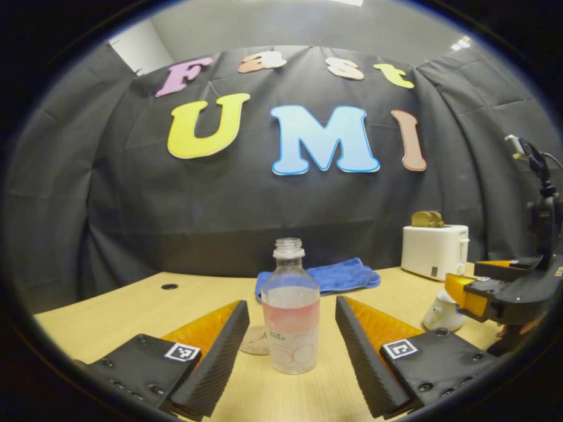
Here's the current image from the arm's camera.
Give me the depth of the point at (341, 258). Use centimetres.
64.8 centimetres.
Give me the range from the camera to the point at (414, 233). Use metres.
0.535 metres.
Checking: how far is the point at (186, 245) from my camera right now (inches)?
25.7 inches.
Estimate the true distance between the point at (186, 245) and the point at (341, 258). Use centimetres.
58.0 centimetres.
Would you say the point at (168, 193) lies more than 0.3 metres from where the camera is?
Yes.
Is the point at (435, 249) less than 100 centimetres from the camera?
Yes.
